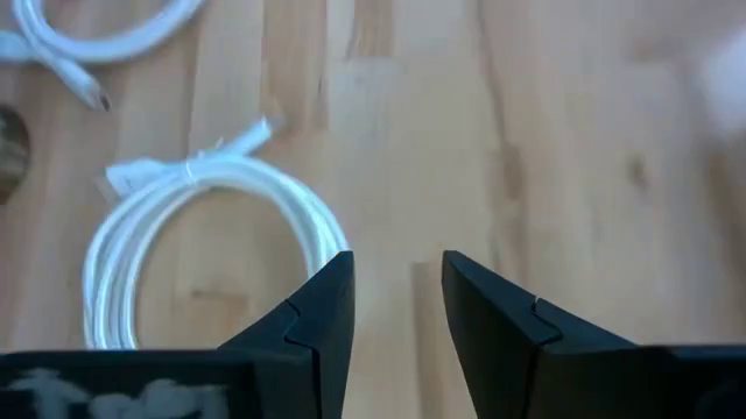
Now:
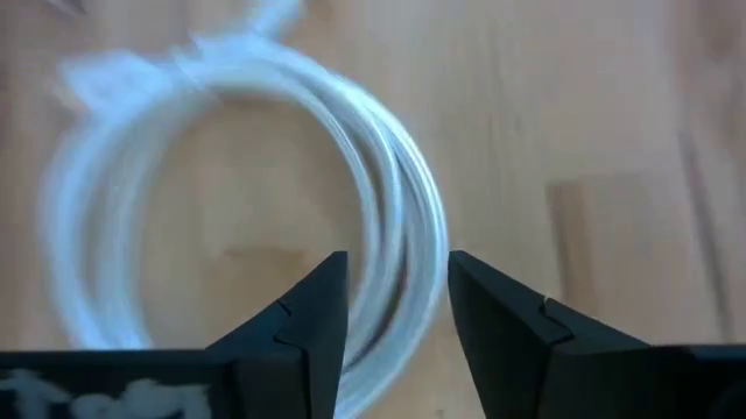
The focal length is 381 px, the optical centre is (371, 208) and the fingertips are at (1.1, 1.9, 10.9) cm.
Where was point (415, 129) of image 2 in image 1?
[335, 213]
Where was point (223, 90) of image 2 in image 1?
[211, 184]
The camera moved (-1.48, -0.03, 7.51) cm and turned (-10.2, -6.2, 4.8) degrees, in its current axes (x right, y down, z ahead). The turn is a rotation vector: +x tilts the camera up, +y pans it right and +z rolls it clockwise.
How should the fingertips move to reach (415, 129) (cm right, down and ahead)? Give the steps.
In image 1: (335, 213)
Lens distortion: small
With the camera's turn undone = (335, 213) rotated by (10.2, 6.2, -4.8) degrees = (374, 146)
Disparity in x = 374 − 415 = -41 px
Pixels from centre = 374 − 371 = 3 px
Depth = (focal length × move right − pixels from centre × move ahead) ÷ disparity = (381 × (-1.48) − 3 × 7.51) ÷ (-41) = (-563.88 − 22.53) ÷ (-41) = -586.41 ÷ (-41) = 14.3 cm
Right of the camera = (x − centre x) × depth ÷ focal length = (415 − 371) × 14.3 ÷ 381 = 1.7 cm
Down from the camera = (y − centre y) × depth ÷ focal length = (129 − 208) × 14.3 ÷ 381 = -3.0 cm
From the fingertips = (right, down, depth) − fingertips = (1.7, -3.0, 14.3) − (1.1, 1.9, 10.9) = (0.6, -4.9, 3.4) cm
Between the fingers? no
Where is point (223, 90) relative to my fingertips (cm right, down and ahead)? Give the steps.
In image 1: (211, 184)
Lens distortion: small
With the camera's turn undone = (211, 184) rotated by (10.2, 6.2, -4.8) degrees = (250, 128)
Disparity in y = 128 − 90 = 38 px
Pixels from centre = 128 − 208 = -80 px
Depth = (focal length × move down − pixels from centre × move ahead) ÷ disparity = (381 × (-0.03) − (-80) × 7.51) ÷ 38 = (-11.43 − (-600.8)) ÷ 38 = 589.37 ÷ 38 = 15.5 cm
Right of the camera = (x − centre x) × depth ÷ focal length = (223 − 371) × 15.5 ÷ 381 = -6.0 cm
Down from the camera = (y − centre y) × depth ÷ focal length = (90 − 208) × 15.5 ÷ 381 = -4.8 cm
From the fingertips = (right, down, depth) − fingertips = (-6.0, -4.8, 15.5) − (1.1, 1.9, 10.9) = (-7.1, -6.7, 4.6) cm
Between the fingers? no
